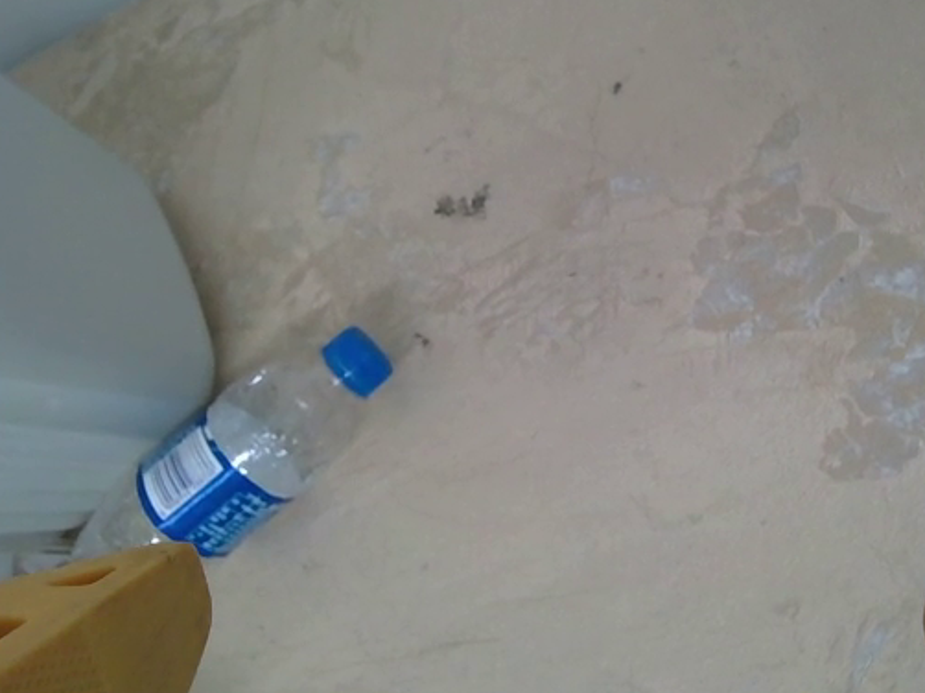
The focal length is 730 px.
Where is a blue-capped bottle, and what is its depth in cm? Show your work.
Pixel: (220, 478)
Edges: (197, 417), (276, 510)
Apparent size = √((276 − 197)² + (510 − 417)²) = 122 px
Real size ≈ 5.3 cm
Depth = focal length × real size ÷ apparent size = 730 × 5.3 ÷ 122 = 31.7 cm
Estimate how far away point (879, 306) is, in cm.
31.2
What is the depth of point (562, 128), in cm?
37.6
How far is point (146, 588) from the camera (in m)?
0.082
